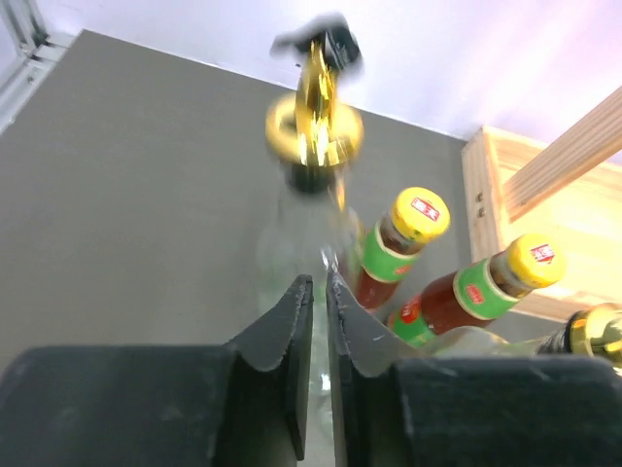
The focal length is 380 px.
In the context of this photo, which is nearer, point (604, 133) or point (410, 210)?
point (410, 210)

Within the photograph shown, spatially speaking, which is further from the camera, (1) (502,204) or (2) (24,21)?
(2) (24,21)

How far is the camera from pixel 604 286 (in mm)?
479

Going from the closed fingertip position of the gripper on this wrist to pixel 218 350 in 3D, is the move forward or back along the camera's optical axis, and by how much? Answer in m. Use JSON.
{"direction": "back", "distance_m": 0.112}

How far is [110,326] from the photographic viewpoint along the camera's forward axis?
12.66 inches

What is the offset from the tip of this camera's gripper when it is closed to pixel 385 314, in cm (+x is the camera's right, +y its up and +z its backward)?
(7.0, -6.4, -24.1)

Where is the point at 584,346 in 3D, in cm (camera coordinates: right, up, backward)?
(8.1, -3.4, -11.3)

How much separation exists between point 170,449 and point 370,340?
0.195 feet

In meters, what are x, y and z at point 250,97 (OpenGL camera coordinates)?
(-0.086, 0.178, -0.495)

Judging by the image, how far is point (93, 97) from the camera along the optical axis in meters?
0.43

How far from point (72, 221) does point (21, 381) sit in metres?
0.39

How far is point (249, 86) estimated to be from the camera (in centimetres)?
50.6

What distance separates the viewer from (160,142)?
16.80 inches

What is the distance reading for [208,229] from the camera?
15.32 inches

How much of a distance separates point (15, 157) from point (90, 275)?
156mm

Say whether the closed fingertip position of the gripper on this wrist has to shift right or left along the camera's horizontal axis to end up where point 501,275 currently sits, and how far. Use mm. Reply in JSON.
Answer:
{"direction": "right", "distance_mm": 116}

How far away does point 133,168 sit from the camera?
402 mm

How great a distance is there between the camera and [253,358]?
7.0cm

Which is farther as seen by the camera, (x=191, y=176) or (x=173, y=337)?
(x=191, y=176)

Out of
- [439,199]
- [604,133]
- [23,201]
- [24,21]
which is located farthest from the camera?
[24,21]

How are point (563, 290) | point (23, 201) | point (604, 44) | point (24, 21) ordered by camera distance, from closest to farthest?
1. point (23, 201)
2. point (563, 290)
3. point (604, 44)
4. point (24, 21)

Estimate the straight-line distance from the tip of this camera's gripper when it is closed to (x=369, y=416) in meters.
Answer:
0.10

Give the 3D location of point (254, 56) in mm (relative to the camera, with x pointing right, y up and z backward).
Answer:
(-81, 230, -491)

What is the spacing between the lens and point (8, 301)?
31.1 cm

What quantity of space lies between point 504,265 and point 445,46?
0.33m

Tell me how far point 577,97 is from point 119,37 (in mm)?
600

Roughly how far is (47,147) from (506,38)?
1.702ft
